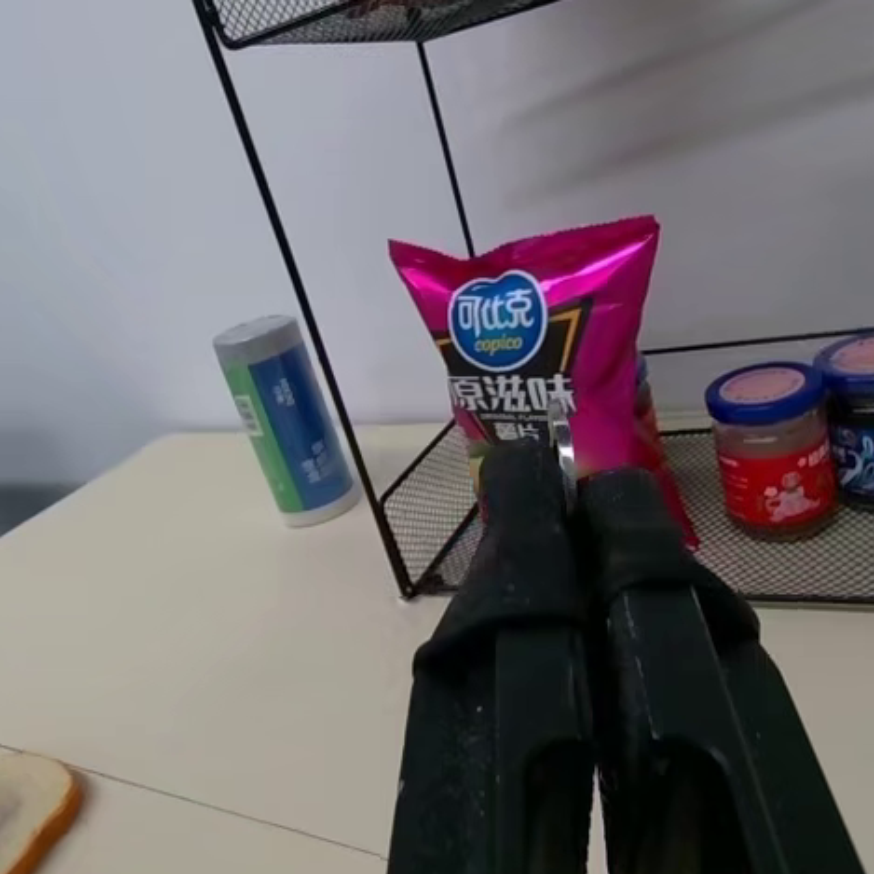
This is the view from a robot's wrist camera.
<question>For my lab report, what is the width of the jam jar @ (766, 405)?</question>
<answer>About 5.2 cm</answer>
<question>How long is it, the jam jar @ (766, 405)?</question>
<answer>About 9.1 cm</answer>
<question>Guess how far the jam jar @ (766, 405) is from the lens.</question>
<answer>About 35.0 cm</answer>
